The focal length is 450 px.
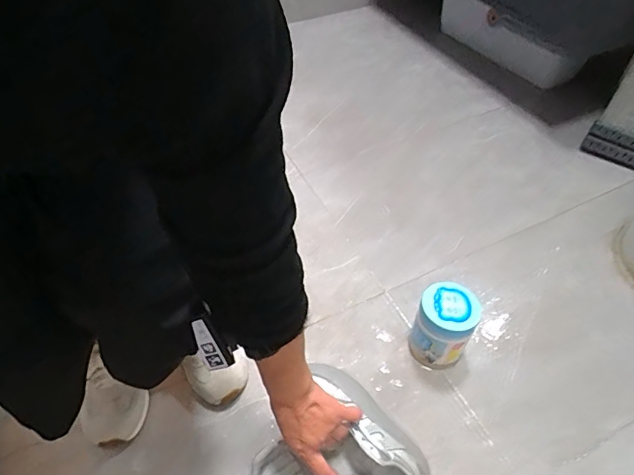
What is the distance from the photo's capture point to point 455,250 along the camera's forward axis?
1.005m

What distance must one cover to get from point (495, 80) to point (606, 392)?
93.4 centimetres

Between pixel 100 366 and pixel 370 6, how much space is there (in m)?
1.354

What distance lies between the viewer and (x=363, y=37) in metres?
1.502

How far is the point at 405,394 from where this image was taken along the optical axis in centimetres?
76.3

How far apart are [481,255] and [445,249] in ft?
0.256

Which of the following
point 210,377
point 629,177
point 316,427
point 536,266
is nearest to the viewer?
point 316,427

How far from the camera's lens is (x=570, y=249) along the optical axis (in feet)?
3.209

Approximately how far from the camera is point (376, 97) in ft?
4.213

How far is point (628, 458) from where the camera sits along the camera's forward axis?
0.700 metres

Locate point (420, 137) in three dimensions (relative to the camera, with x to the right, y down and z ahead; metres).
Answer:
(0.280, -0.270, 1.206)

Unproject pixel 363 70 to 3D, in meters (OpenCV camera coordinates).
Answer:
(0.142, -0.514, 1.376)

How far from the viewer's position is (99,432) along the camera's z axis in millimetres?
692

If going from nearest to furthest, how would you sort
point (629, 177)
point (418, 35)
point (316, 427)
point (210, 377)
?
point (316, 427), point (210, 377), point (629, 177), point (418, 35)

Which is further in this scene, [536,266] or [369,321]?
[536,266]

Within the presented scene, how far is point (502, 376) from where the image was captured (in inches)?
30.70

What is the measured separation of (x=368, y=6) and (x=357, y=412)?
1369mm

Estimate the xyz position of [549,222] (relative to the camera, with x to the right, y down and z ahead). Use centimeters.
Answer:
(54.2, -3.5, 104.2)

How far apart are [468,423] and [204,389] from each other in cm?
44.2

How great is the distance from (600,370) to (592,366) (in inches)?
0.52

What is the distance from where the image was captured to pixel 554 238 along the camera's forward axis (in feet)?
3.277

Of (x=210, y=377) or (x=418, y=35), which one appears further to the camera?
(x=418, y=35)
